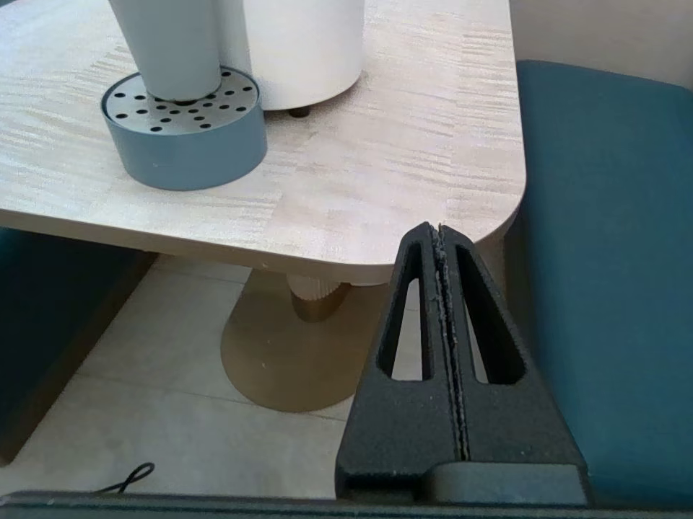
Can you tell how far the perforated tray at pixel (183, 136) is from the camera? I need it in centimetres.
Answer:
Around 33.8 cm
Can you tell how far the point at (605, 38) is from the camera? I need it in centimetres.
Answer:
Around 121.0 cm
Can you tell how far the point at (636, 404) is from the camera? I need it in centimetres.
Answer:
Around 54.8 cm
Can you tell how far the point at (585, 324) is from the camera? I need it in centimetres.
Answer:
Around 63.0 cm
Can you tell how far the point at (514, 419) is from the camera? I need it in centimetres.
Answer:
Around 7.2 cm
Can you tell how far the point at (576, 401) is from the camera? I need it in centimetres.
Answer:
Around 54.9 cm
